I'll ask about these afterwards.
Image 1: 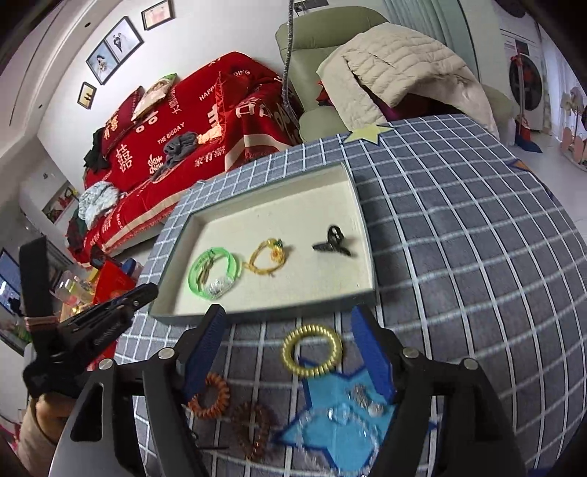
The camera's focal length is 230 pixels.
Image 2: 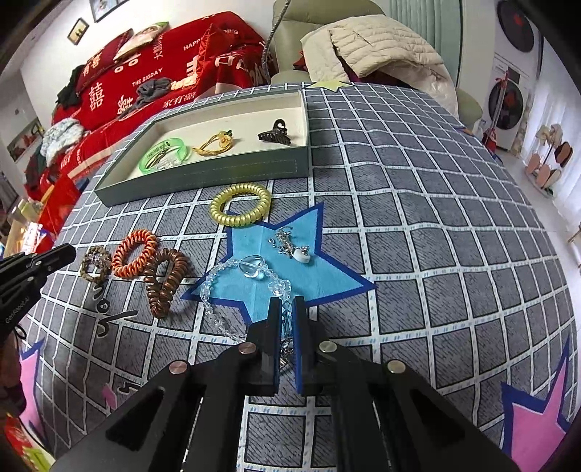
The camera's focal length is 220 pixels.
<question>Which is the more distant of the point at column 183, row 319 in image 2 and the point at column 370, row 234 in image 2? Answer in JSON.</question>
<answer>{"estimate": "point at column 370, row 234 in image 2"}</answer>
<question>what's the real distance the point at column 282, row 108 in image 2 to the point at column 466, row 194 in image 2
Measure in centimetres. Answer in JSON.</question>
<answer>{"estimate_cm": 31.3}</answer>
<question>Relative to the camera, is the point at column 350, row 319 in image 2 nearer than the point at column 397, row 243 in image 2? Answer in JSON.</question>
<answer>{"estimate": true}</answer>
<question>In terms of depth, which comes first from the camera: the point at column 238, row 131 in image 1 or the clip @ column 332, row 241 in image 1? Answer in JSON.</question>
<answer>{"estimate": "clip @ column 332, row 241 in image 1"}</answer>
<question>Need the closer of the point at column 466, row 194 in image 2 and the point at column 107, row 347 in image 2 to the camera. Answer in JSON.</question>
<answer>{"estimate": "point at column 107, row 347 in image 2"}</answer>
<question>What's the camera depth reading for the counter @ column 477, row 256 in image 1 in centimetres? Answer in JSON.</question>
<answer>{"estimate_cm": 17.1}</answer>
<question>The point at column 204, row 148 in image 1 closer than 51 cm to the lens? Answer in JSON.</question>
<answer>{"estimate": false}</answer>
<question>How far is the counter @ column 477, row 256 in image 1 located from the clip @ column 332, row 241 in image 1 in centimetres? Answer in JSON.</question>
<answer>{"estimate_cm": 16.4}</answer>
